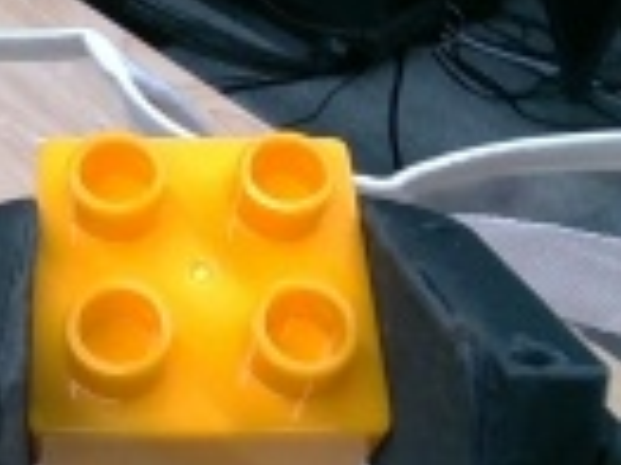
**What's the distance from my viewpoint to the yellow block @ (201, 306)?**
about 0.098 m

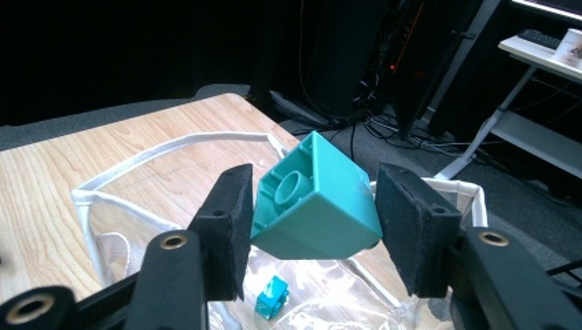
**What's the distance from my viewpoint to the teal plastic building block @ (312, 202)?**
about 0.083 m

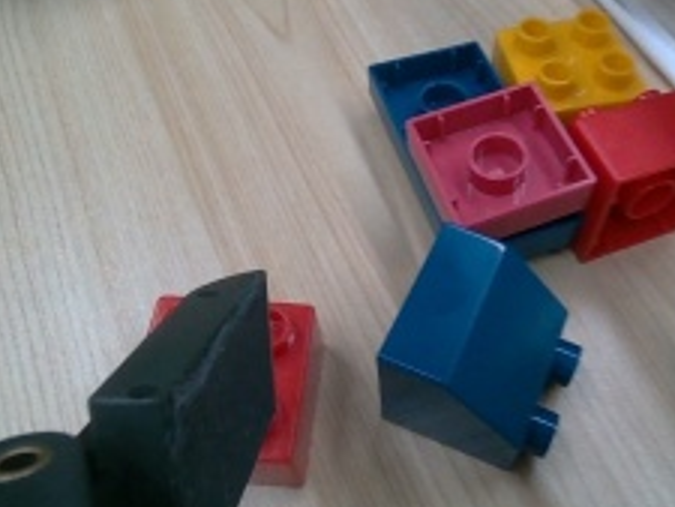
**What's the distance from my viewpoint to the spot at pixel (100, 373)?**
about 0.149 m

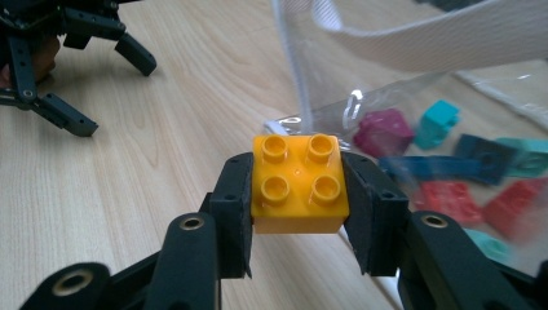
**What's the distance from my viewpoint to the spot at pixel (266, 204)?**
about 0.093 m

